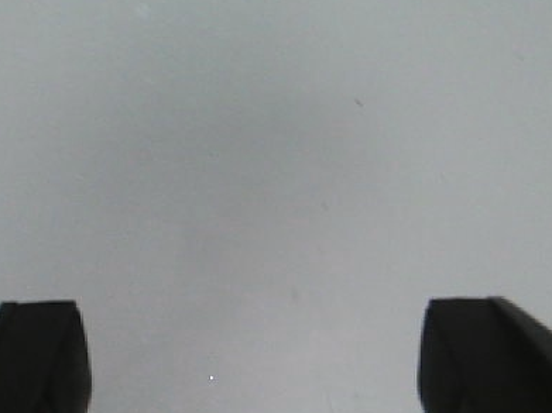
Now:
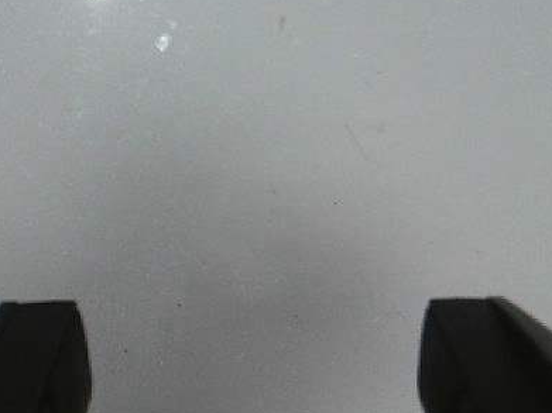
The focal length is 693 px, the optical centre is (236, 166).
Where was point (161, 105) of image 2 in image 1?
[193, 357]
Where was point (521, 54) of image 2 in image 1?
hidden
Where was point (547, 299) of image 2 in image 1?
out of view
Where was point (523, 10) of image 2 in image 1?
hidden
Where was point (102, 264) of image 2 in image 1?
out of view
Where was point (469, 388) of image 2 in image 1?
on the gripper
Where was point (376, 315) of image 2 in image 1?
out of view
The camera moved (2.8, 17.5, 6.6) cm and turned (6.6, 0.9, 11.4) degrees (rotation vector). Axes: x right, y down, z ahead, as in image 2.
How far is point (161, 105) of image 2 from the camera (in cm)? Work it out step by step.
Same point in image 1: (193, 357)
Lens distortion: small
Corrected for the turn = (193, 357) rotated by (-6.6, -0.9, -11.4) degrees = (229, 452)
Parallax in y = 452 - 105 = 347 px
Pixels from centre = 452 - 166 = 286 px
Depth = (focal length * move down - pixels from centre * move ahead) / parallax = (693 * 17.5 - 286 * 6.6) / 347 = (12127.5 - 1887.6) / 347 = 10239.9 / 347 = 29.5 cm
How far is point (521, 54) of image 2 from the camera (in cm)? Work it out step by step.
Same point in image 1: hidden, so can't triangulate
Depth ≈ 29.0 cm
